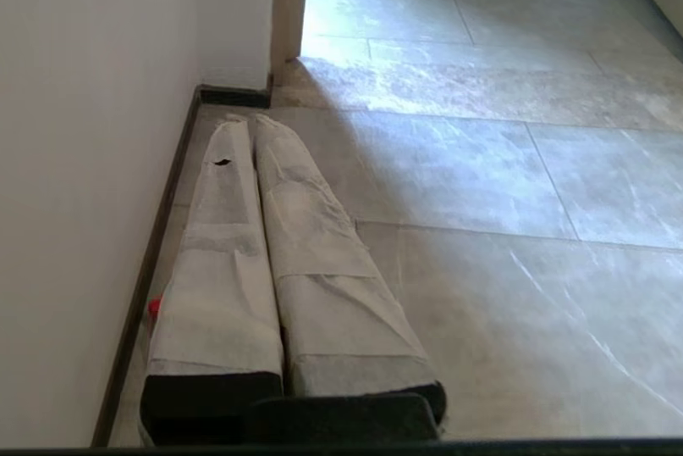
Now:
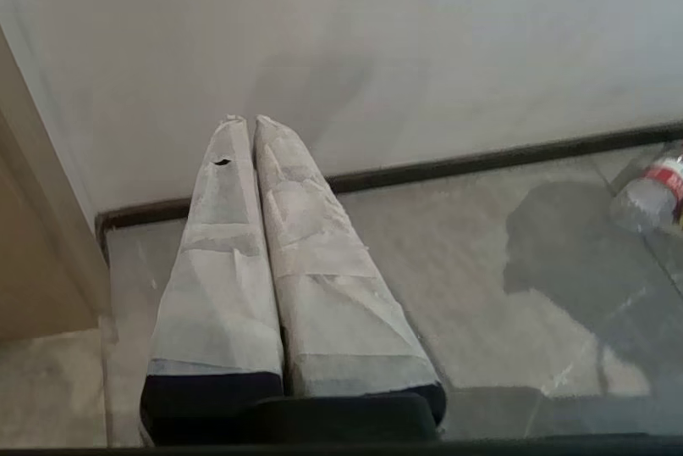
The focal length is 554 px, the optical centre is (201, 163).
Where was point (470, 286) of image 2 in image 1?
[468, 367]
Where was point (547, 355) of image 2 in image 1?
[555, 422]
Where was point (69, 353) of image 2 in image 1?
out of view
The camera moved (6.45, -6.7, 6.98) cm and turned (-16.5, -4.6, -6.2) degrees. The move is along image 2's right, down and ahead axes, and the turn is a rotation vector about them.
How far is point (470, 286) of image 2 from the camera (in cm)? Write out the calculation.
Same point in image 1: (468, 367)
Lens distortion: small
With the camera's turn undone = (468, 367) rotated by (16.5, 4.6, 6.2) degrees = (490, 232)
Shift in y = 232 − 286 = -54 px
Pixels from centre = 232 − 163 = 69 px
Depth = (focal length × move down − pixels from centre × move ahead) ÷ shift = (554 × (-6.7) − 69 × 6.98) ÷ (-54) = (-3711.8 − 481.62) ÷ (-54) = -4193.42 ÷ (-54) = 77.7 cm
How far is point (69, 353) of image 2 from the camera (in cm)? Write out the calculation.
Same point in image 1: out of view, so can't triangulate
Depth by eye ≈ 74.2 cm
